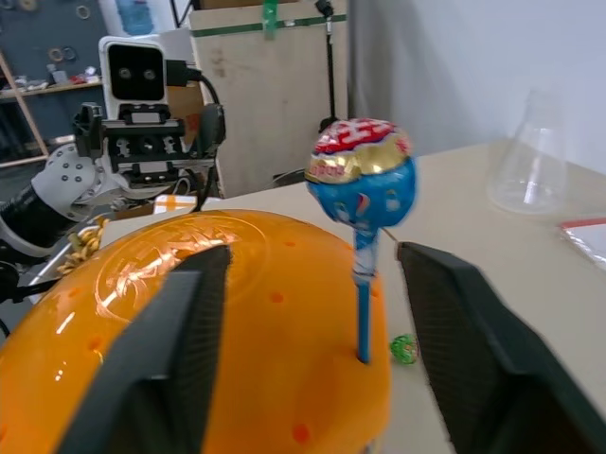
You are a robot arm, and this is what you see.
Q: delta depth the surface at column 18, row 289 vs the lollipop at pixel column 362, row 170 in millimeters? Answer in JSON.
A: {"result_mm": 219}
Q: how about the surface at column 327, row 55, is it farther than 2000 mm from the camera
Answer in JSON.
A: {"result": false}
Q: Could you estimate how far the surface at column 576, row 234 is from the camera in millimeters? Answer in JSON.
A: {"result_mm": 462}
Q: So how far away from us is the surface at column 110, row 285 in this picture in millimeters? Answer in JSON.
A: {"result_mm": 151}
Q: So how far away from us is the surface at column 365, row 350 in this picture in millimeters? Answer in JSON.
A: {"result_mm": 131}
